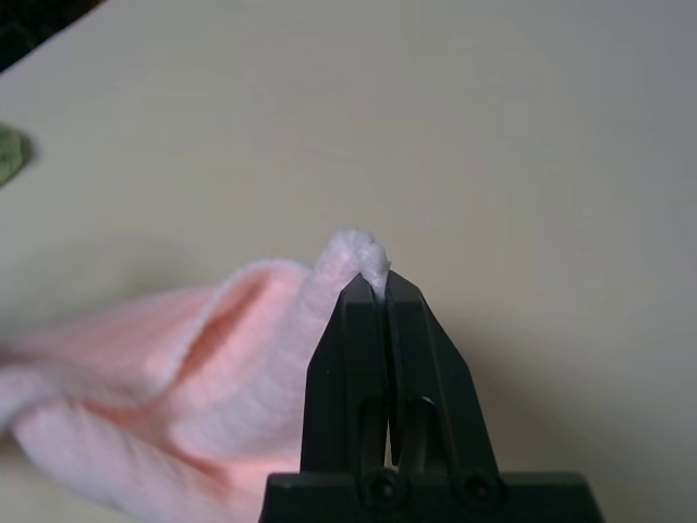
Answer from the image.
> Tell me the distance between the camera and point (357, 169). Reply in plain English.
Point (357, 169) lies at roughly 0.351 metres from the camera.
> What's the camera-distance offset of point (638, 59) beyond point (93, 469)? Reply in plain English.
Taking point (93, 469) as the reference, point (638, 59) is farther away by 0.115 metres.
> checking depth order, point (143, 174) or point (130, 277) nearer the camera? Reply in plain English.
Comparing how far point (143, 174) and point (130, 277) are from the camera, the nearer is point (130, 277).
> camera to point (73, 238) distance pls
Reply in plain English.
The camera is separated from point (73, 238) by 0.363 metres.
> Checking: how far is point (94, 131) from my camera right now? Reply in plain English.
In camera coordinates, point (94, 131) has a depth of 0.432 metres.
> Find the distance between point (93, 469) and point (638, 59). Reply in plain English.
The 3D distance between point (93, 469) and point (638, 59) comes to 0.489 metres.
